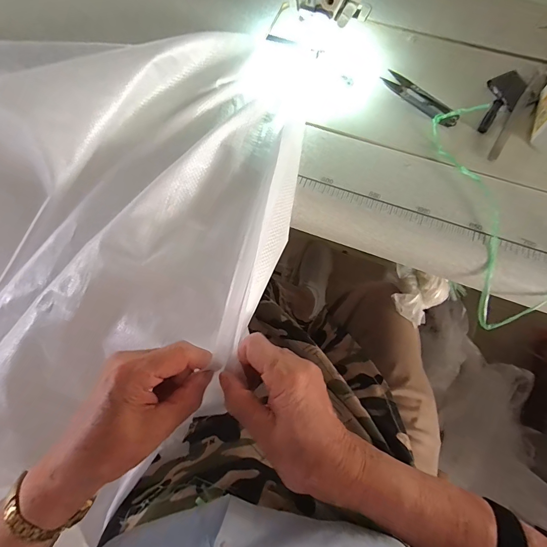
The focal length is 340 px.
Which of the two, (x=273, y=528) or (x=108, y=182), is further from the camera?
(x=108, y=182)

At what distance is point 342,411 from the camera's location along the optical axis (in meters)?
0.390

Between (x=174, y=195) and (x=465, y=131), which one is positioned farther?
(x=465, y=131)

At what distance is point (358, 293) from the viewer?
546mm

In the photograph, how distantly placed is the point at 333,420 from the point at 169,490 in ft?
0.566

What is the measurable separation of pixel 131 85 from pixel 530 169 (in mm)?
405

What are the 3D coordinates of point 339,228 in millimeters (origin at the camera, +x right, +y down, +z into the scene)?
(67, -46, 344)

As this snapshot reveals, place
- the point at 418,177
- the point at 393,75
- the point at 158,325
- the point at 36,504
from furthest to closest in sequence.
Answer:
the point at 393,75 > the point at 418,177 > the point at 158,325 > the point at 36,504

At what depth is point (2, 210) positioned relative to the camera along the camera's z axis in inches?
14.19

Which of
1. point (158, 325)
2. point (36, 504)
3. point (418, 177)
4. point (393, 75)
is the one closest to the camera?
point (36, 504)

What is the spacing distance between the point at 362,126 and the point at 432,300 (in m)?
0.273

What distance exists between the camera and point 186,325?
0.299m

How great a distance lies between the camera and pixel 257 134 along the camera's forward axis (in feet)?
1.143

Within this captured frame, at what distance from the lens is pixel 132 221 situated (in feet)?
1.016

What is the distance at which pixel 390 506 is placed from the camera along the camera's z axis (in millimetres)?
234

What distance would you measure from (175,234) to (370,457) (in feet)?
0.803

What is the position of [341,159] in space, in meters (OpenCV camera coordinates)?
(0.070, -0.118, 0.355)

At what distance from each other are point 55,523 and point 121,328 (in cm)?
14.4

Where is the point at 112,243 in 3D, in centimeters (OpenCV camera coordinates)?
(-14.3, -2.7, 30.4)

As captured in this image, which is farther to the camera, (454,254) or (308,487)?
(454,254)

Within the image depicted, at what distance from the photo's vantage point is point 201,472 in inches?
12.30

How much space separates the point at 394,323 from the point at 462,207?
0.207 meters

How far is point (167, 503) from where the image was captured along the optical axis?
29.4 centimetres
